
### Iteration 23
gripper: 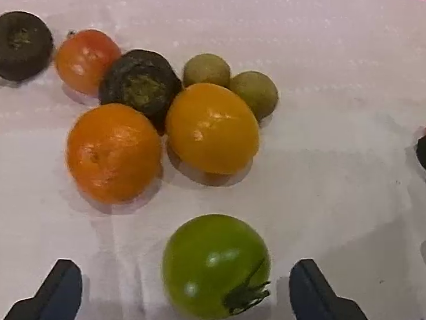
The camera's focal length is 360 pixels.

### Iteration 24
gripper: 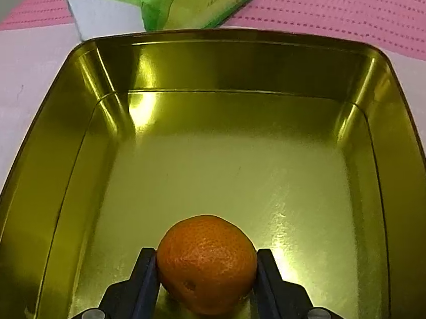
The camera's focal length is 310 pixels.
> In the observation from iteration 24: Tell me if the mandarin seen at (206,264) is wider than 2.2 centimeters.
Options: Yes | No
Yes
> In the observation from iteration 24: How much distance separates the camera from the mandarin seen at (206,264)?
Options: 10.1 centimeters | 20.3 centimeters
10.1 centimeters

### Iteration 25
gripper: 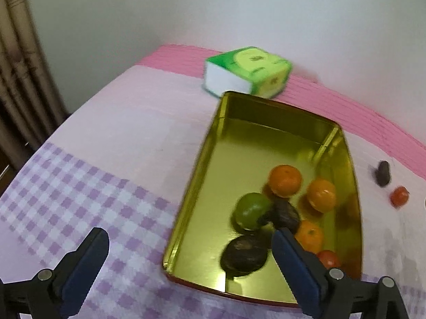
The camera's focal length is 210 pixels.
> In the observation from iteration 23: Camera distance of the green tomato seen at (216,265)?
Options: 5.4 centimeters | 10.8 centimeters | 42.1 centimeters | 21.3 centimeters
10.8 centimeters
